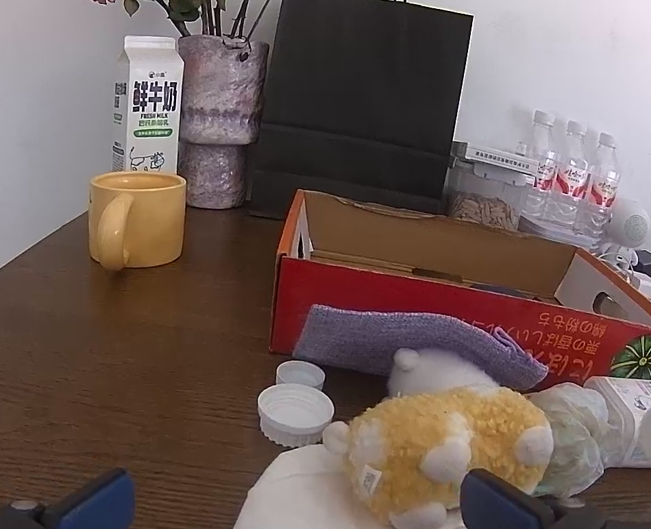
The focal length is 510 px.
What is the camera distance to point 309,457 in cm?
22.5

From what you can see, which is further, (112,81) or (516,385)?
(112,81)

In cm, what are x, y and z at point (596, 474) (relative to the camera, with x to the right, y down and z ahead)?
(14.7, 10.5, 22.8)

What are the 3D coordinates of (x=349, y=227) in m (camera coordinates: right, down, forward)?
(0.025, -0.040, 0.543)

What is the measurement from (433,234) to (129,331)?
33.3 cm

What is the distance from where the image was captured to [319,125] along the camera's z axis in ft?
2.166

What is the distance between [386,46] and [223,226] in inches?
12.52

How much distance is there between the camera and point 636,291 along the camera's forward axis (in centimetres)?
41.5

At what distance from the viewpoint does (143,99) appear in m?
0.582

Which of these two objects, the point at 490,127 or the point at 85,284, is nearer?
the point at 85,284

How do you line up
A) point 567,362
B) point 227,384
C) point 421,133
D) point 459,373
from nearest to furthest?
point 459,373 < point 227,384 < point 567,362 < point 421,133

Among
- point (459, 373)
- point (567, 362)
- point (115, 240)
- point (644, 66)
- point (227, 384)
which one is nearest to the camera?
point (459, 373)

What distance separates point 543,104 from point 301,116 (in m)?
0.398

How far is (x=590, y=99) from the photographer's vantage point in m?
0.744

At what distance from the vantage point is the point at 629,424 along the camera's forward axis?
25.8 cm

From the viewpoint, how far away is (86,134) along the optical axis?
75.9 cm

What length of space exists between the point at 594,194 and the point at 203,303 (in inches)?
25.50

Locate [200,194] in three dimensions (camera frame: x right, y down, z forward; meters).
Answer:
(-0.170, -0.100, 0.689)

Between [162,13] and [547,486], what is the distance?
2.575 ft

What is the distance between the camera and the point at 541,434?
204 mm

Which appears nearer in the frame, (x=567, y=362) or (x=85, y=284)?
(x=567, y=362)

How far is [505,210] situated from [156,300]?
49.5 cm

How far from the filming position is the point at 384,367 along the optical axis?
31.9cm
